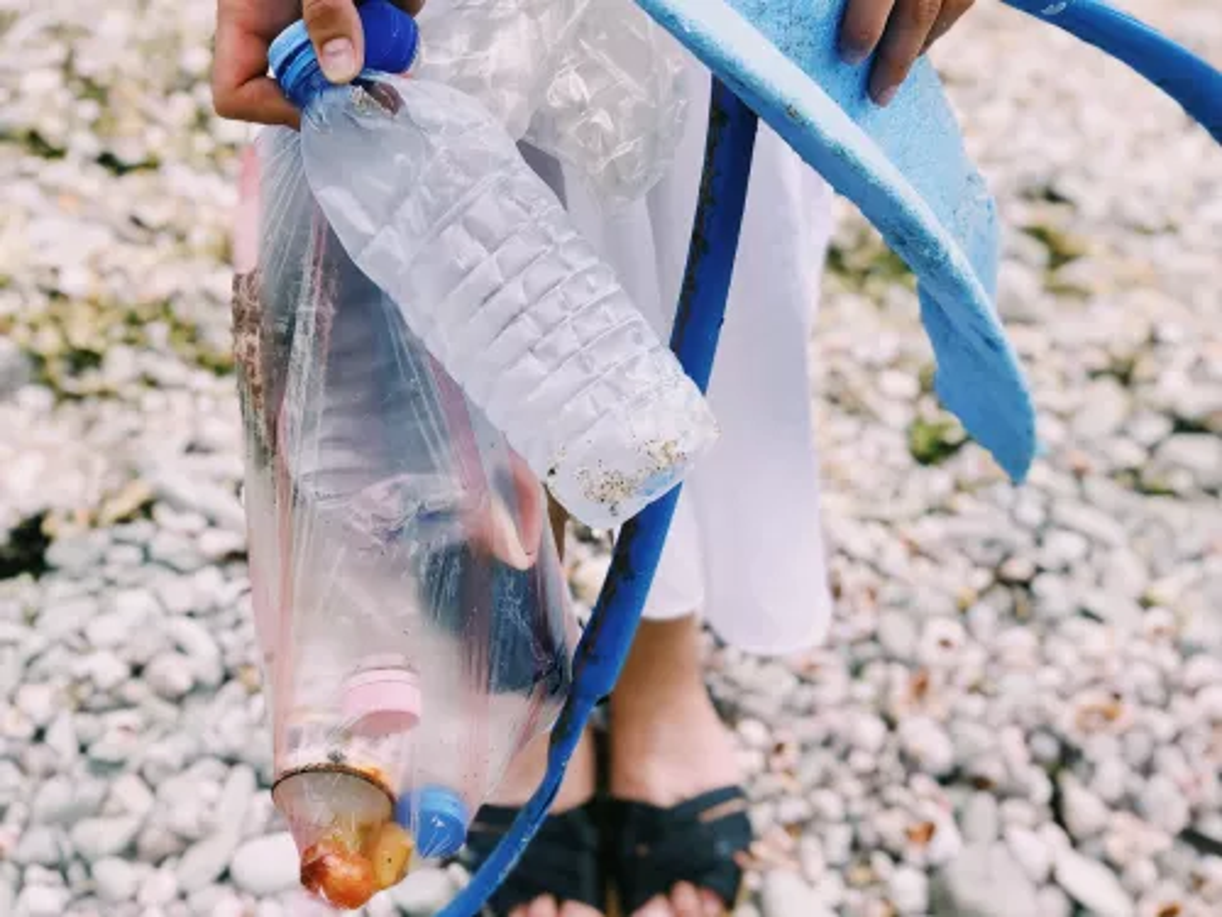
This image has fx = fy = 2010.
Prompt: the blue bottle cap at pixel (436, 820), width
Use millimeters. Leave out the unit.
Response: 29

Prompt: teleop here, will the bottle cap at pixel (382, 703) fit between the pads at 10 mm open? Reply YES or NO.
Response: NO

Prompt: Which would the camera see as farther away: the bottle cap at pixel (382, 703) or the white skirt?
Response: white skirt

